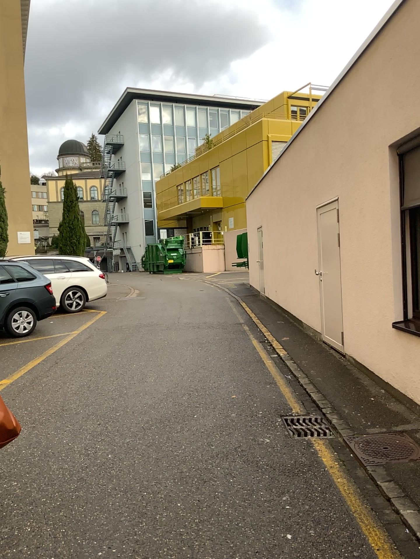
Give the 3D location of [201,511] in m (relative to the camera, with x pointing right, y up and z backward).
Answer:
(-0.05, -1.44, -2.81)

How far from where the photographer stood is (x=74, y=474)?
3273 millimetres

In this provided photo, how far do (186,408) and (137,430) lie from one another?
640 millimetres

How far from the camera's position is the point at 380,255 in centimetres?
462

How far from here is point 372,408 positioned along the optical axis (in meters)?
4.33

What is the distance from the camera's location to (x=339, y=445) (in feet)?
12.0

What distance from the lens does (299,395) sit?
4840 mm

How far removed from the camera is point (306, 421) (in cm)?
416

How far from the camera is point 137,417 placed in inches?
170

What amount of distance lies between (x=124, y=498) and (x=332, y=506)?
51.0 inches

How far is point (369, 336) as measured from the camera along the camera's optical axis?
4.98 m

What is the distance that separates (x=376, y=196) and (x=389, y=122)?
71 centimetres

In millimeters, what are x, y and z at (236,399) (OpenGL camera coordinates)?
(278, -1293, -4754)

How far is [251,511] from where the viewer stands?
2799mm

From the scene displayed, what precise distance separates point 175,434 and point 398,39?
3.91 meters

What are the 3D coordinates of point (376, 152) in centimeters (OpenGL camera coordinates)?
(167, 121, -464)

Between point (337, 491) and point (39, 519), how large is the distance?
1847 millimetres
